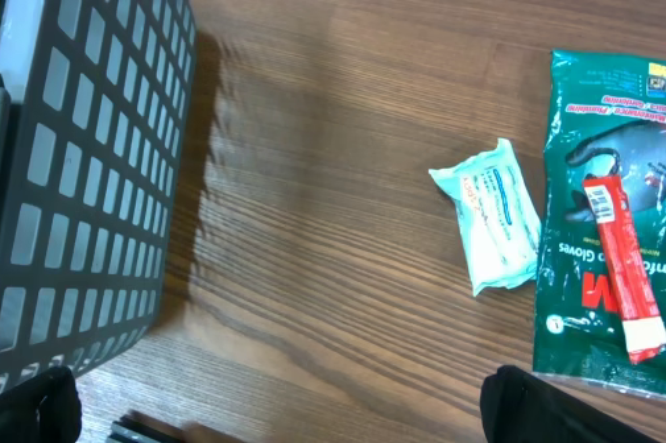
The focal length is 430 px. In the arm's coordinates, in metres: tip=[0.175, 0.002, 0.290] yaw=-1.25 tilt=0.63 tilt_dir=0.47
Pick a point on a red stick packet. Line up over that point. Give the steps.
Red stick packet: pixel (645, 331)
Going straight down, the gripper lands at: (320, 328)
Error right in the image ≈ 0.264 m
Error up in the image ≈ 0.001 m
Image right, in the arm's axes = (cos(yaw), sin(yaw)) = (cos(-1.25), sin(-1.25)) = (0.315, -0.949)
Image up, in the arm's axes = (-sin(yaw), cos(yaw)) = (0.949, 0.315)
Move = error right × image right + error up × image up = 0.264 × (0.315, -0.949) + 0.001 × (0.949, 0.315) = (0.084, -0.250) m
New position = tip + move = (0.175, 0.002) + (0.084, -0.250) = (0.259, -0.248) m
Distance to move = √(0.084² + (-0.250)²) = 0.264 m
Lined up before the move (within 0.02 m)? 0.264 ≥ 0.02, so no
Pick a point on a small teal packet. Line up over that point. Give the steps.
Small teal packet: pixel (484, 185)
Going straight down, the gripper lands at: (320, 328)
Error right in the image ≈ 0.140 m
Error up in the image ≈ 0.122 m
Image right, in the arm's axes = (cos(yaw), sin(yaw)) = (cos(-1.25), sin(-1.25)) = (0.315, -0.949)
Image up, in the arm's axes = (-sin(yaw), cos(yaw)) = (0.949, 0.315)
Move = error right × image right + error up × image up = 0.140 × (0.315, -0.949) + 0.122 × (0.949, 0.315) = (0.160, -0.094) m
New position = tip + move = (0.175, 0.002) + (0.160, -0.094) = (0.335, -0.092) m
Distance to move = √(0.160² + (-0.094)²) = 0.186 m
Lined up before the move (within 0.02 m)? 0.186 ≥ 0.02, so no
